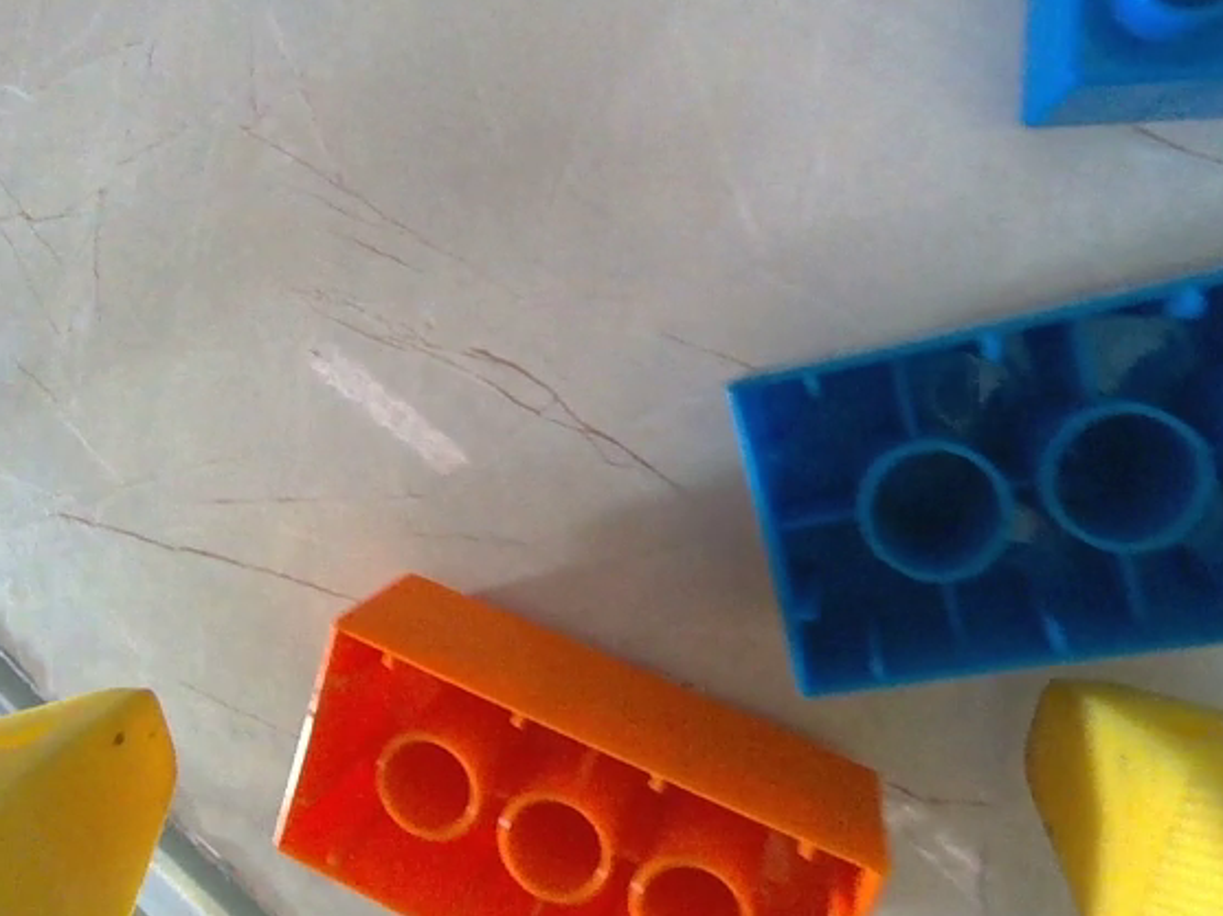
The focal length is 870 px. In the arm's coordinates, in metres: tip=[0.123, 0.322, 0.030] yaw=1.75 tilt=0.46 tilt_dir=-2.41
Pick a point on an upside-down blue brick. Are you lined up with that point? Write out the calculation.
Upside-down blue brick: pixel (1033, 490)
Where the gripper would land: (602, 718)
Error right in the image ≈ 0.043 m
Error up in the image ≈ 0.028 m
Image right, in the arm's axes = (cos(yaw), sin(yaw)) = (cos(1.75), sin(1.75)) = (-0.178, 0.984)
Image up, in the arm's axes = (-sin(yaw), cos(yaw)) = (-0.984, -0.178)
Move = error right × image right + error up × image up = 0.043 × (-0.178, 0.984) + 0.028 × (-0.984, -0.178) = (-0.035, 0.037) m
Target = tip + move = (0.123, 0.322) + (-0.035, 0.037) = (0.088, 0.359) m
Distance to move = √((-0.035)² + 0.037²) = 0.051 m
Lined up (within 0.02 m)? 0.051 ≥ 0.02, so no
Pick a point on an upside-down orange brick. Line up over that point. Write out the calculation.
Upside-down orange brick: pixel (571, 798)
Where the gripper would land: (602, 718)
Error right in the image ≈ -0.002 m
Error up in the image ≈ -0.008 m
Image right, in the arm's axes = (cos(yaw), sin(yaw)) = (cos(1.75), sin(1.75)) = (-0.178, 0.984)
Image up, in the arm's axes = (-sin(yaw), cos(yaw)) = (-0.984, -0.178)
Move = error right × image right + error up × image up = -0.002 × (-0.178, 0.984) + (-0.008) × (-0.984, -0.178) = (0.008, -0.001) m
Target = tip + move = (0.123, 0.322) + (0.008, -0.001) = (0.131, 0.321) m
Distance to move = √(0.008² + (-0.001)²) = 0.008 m
Already lined up (within 0.02 m)? 0.008 < 0.02, so yes
